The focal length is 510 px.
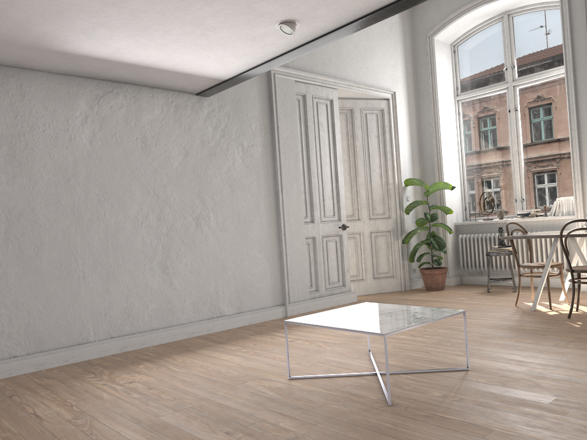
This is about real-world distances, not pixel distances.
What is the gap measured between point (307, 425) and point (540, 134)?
6.04 meters

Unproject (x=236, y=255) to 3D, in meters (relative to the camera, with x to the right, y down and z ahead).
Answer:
(-0.62, 0.33, 5.48)

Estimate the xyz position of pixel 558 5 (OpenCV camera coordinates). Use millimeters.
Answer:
(3540, -2925, 6788)

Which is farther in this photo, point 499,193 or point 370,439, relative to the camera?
point 499,193

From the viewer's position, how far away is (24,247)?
410 cm

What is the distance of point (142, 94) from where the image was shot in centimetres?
485

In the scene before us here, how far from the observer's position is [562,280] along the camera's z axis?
17.9 feet

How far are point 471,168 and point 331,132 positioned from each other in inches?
102

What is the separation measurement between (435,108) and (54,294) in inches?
231

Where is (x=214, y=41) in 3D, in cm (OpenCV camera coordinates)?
(-60, -139, 385)

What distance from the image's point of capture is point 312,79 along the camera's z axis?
639cm

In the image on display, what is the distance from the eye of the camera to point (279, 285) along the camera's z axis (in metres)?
5.86

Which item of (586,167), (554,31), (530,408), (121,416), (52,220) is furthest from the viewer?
(554,31)

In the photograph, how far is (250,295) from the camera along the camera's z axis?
5582 mm

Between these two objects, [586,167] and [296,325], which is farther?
[586,167]

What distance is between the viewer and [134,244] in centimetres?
472

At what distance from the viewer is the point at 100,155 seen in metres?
4.55

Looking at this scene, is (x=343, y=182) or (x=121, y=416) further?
(x=343, y=182)

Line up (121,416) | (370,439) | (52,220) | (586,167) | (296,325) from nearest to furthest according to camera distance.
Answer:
(370,439), (121,416), (52,220), (296,325), (586,167)

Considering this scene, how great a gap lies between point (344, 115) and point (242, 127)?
211 cm

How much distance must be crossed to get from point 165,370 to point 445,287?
4.80 m

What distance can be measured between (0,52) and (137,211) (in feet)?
5.49

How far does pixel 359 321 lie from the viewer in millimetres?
3187
